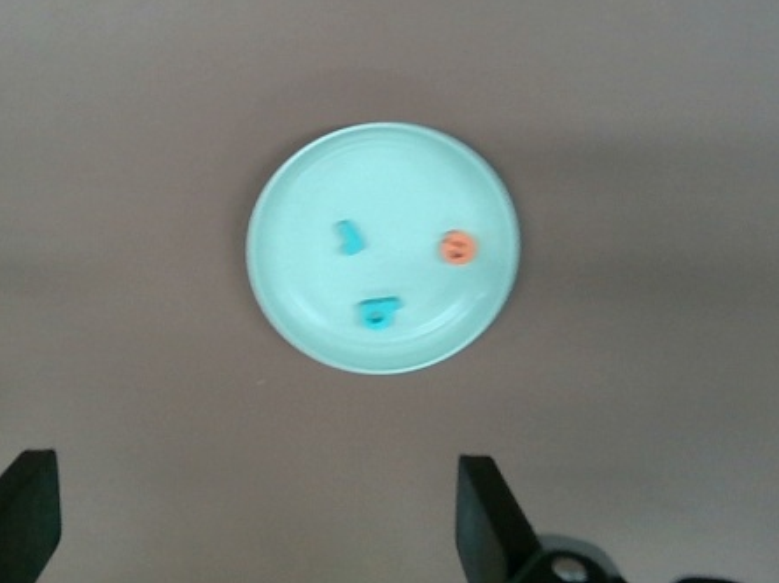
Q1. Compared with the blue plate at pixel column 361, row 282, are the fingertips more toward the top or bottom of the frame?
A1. bottom

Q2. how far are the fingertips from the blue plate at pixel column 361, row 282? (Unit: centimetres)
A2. 37.5 centimeters

